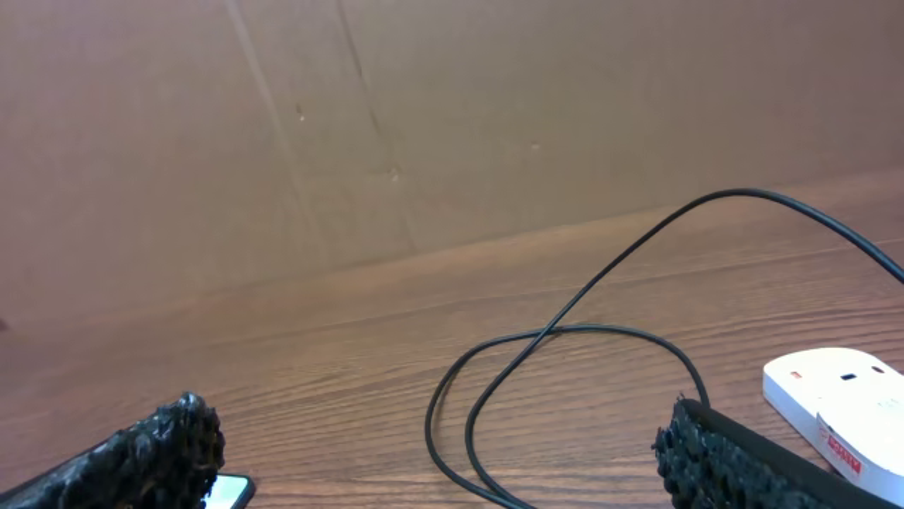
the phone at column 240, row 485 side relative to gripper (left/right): Left.
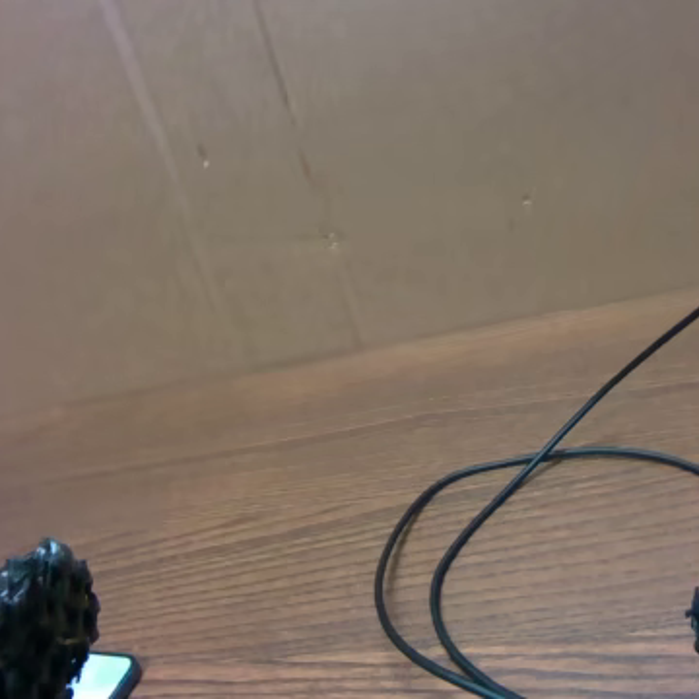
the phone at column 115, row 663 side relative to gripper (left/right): Left.
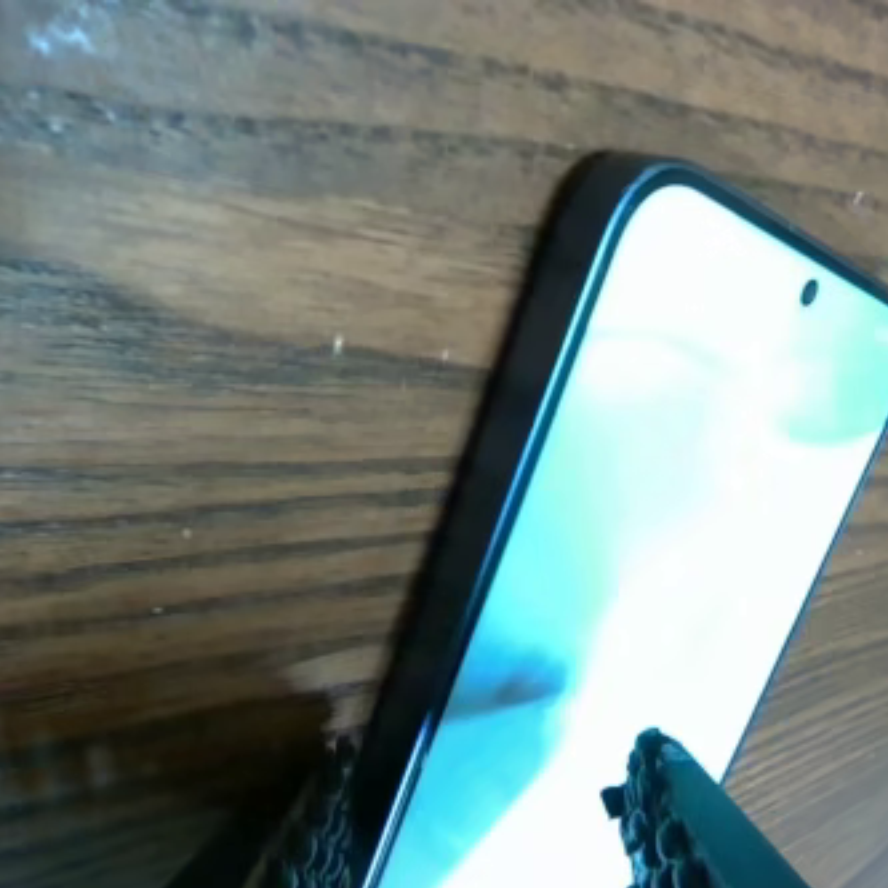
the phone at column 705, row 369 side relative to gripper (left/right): Right.
